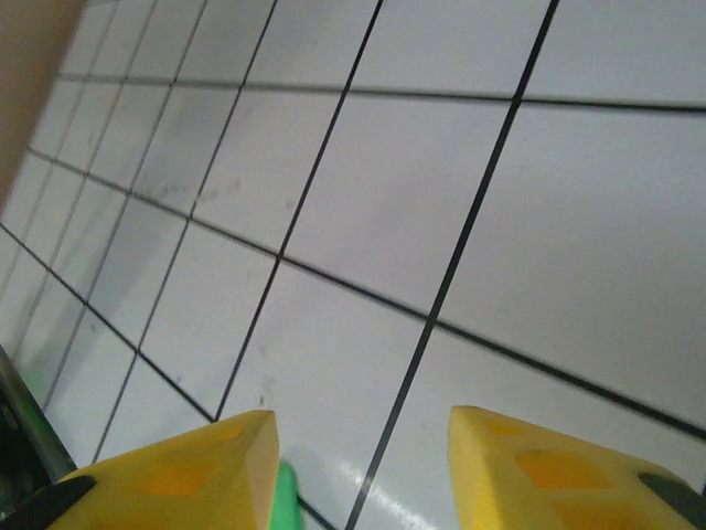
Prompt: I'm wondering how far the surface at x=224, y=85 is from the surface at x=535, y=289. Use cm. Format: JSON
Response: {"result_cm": 26.8}

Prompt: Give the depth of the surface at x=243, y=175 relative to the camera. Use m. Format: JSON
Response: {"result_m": 0.281}

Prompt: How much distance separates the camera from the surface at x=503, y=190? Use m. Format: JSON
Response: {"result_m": 0.178}

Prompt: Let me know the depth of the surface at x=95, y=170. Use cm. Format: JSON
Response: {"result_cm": 41.7}

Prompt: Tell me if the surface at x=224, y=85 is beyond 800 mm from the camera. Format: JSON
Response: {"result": false}

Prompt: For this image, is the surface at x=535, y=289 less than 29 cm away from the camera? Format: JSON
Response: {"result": true}

